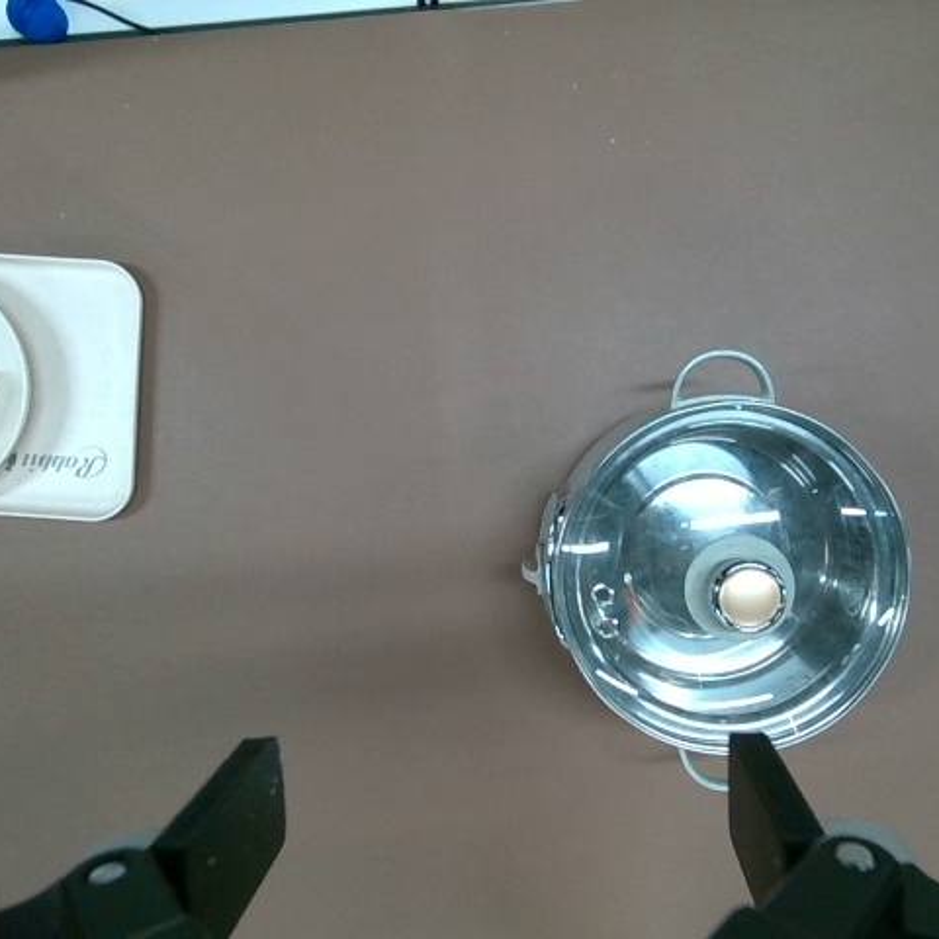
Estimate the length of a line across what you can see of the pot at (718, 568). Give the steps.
Real size ≈ 24.6 cm
Opposite edges: (600, 698), (852, 446)
Size in the image = √((852 − 600)² + (698 − 446)²) = 356 px
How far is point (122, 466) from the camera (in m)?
0.642
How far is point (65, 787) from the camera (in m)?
0.663
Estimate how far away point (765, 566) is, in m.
0.467
